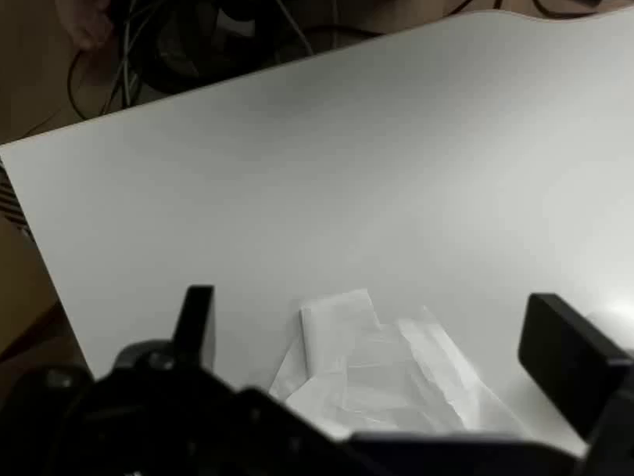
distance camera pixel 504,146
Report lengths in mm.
517 mm
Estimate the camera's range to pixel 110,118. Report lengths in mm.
542 mm
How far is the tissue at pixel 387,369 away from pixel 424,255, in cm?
12.5 cm
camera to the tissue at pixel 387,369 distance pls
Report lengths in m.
0.588 m
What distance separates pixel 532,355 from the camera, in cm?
16.1 cm
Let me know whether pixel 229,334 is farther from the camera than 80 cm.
no
